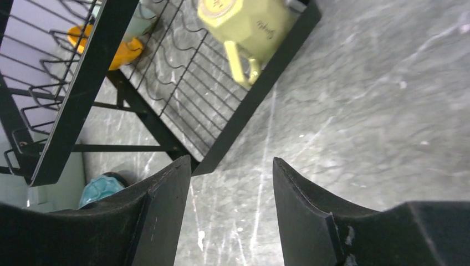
1. Assuming the fingertips can cover 60cm in a straight line, is the orange-yellow bowl at (129,50) too far for them to reach?
no
2. Which direction, right or left, would a robot push the orange-yellow bowl at (129,50) to get it to the pale yellow mug at (249,24)?
right
3. does moving the orange-yellow bowl at (129,50) to the pale yellow mug at (249,24) mean bringing it closer to the camera or farther from the camera?
closer
